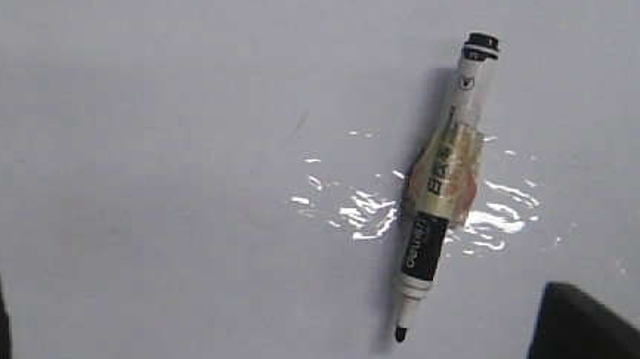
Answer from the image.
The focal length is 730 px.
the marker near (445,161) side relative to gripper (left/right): Right
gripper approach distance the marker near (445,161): 184 mm
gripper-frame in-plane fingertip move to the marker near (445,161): Right by 75 mm / down by 52 mm
